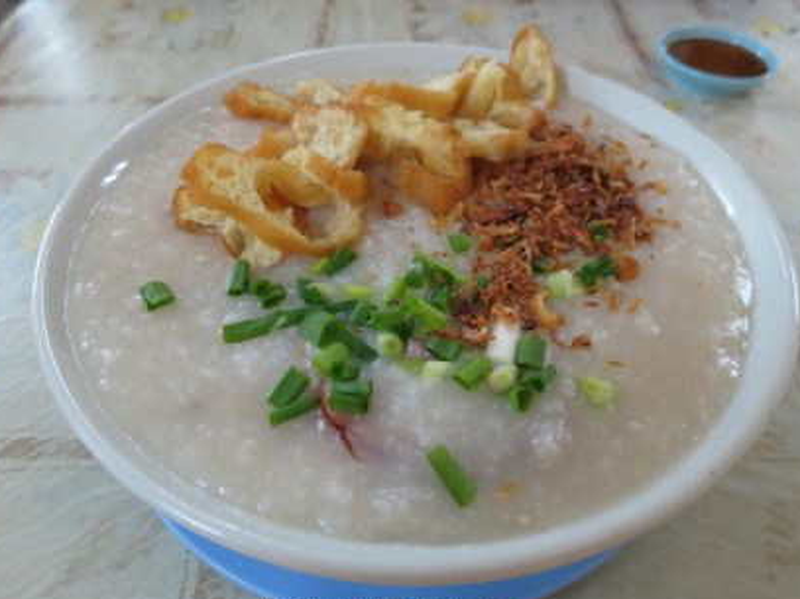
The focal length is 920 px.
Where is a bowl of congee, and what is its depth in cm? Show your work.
Location: (417, 321)
Edge pixels: (34, 315), (795, 321)
Size in the image = sqrt((795 - 34)^2 + (321 - 315)^2) = 761 px
Real size: about 21.0 cm
Distance from the camera = focal length * real size / size in the image = 920 * 21.0 / 761 = 25.4 cm
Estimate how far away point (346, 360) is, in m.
0.24
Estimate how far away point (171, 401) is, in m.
0.24
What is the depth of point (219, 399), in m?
0.24
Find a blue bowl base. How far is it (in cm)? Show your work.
Location: (372, 592)
Edge pixels: (160, 517), (600, 564)
Size in the image = sqrt((600 - 160)^2 + (564 - 517)^2) = 443 px
Real size: about 11.5 cm
Distance from the camera = focal length * real size / size in the image = 920 * 11.5 / 443 = 23.9 cm
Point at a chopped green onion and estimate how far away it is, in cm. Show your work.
Location: (453, 474)
Edge pixels: (433, 448), (470, 501)
Size in the image = sqrt((470 - 433)^2 + (501 - 448)^2) = 65 px
Real size: about 1.5 cm
Distance from the camera = focal length * real size / size in the image = 920 * 1.5 / 65 = 21.2 cm
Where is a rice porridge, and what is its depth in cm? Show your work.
Location: (409, 411)
Edge pixels: (73, 346), (734, 376)
Size in the image = sqrt((734 - 73)^2 + (376 - 346)^2) = 662 px
Real size: about 17.1 cm
Distance from the camera = focal length * real size / size in the image = 920 * 17.1 / 662 = 23.8 cm
